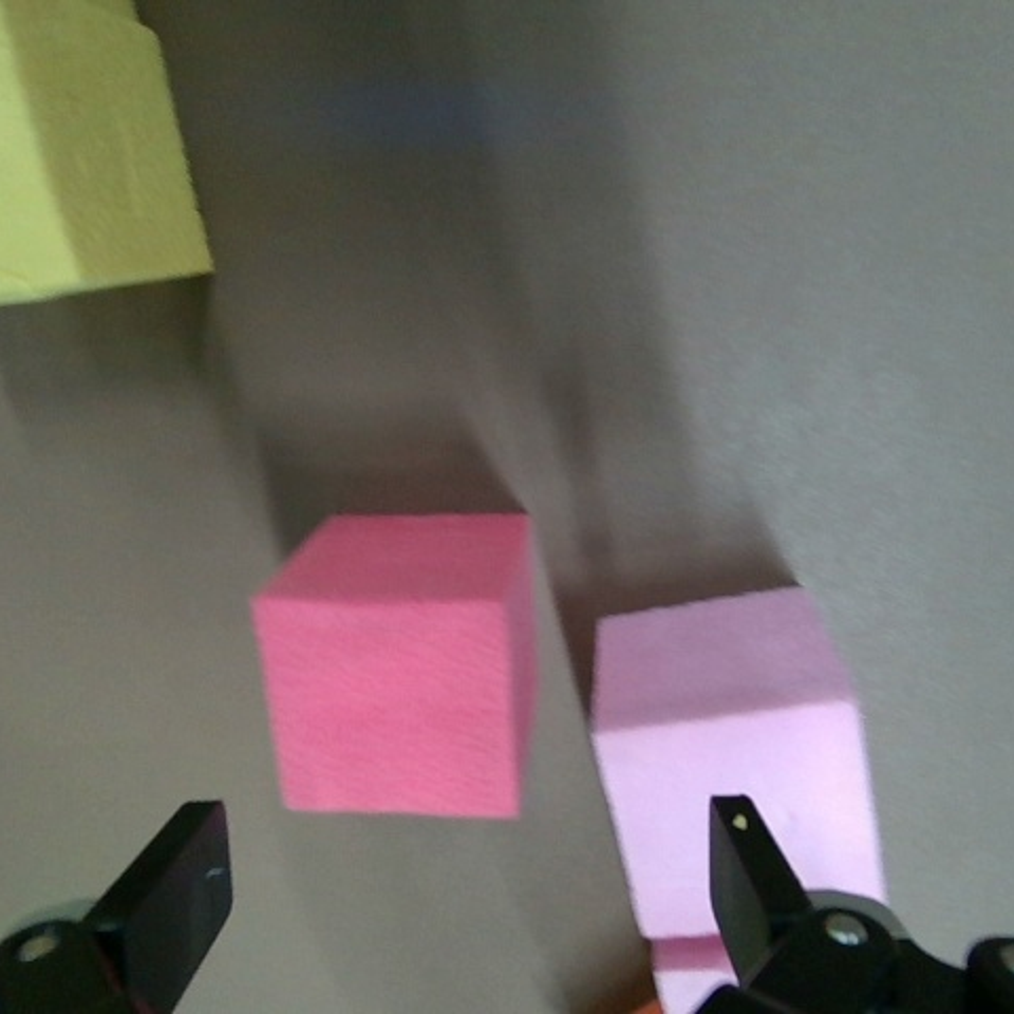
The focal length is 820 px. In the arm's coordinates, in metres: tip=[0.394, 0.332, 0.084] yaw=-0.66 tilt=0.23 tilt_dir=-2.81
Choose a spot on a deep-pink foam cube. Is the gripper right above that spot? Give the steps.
Deep-pink foam cube: pixel (396, 624)
Where the gripper would land: (489, 741)
Gap right in the image: about -0.022 m
Gap up in the image: about 0.026 m
Image right, in the arm's axes = (cos(yaw), sin(yaw)) = (cos(-0.66), sin(-0.66)) = (0.790, -0.613)
Image up, in the arm's axes = (-sin(yaw), cos(yaw)) = (0.613, 0.790)
Move = gap right * image right + gap up * image up = -0.022 * (0.790, -0.613) + 0.026 * (0.613, 0.790) = (-0.001, 0.034) m
Goal = tip + move = (0.394, 0.332) + (-0.001, 0.034) = (0.393, 0.366) m
Length of the move = sqrt((-0.001)^2 + 0.034^2) = 0.034 m
Lined up (within 0.02 m)? 0.034 >= 0.02, so no
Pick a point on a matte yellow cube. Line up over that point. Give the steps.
Matte yellow cube: pixel (15, 159)
Where the gripper would land: (489, 741)
Gap right in the image: about -0.096 m
Gap up in the image: about 0.125 m
Image right, in the arm's axes = (cos(yaw), sin(yaw)) = (cos(-0.66), sin(-0.66)) = (0.790, -0.613)
Image up, in the arm's axes = (-sin(yaw), cos(yaw)) = (0.613, 0.790)
Move = gap right * image right + gap up * image up = -0.096 * (0.790, -0.613) + 0.125 * (0.613, 0.790) = (0.001, 0.158) m
Goal = tip + move = (0.394, 0.332) + (0.001, 0.158) = (0.395, 0.490) m
Length of the move = sqrt(0.001^2 + 0.158^2) = 0.158 m
Lined up to begin with (within 0.02 m)? 0.158 >= 0.02, so no
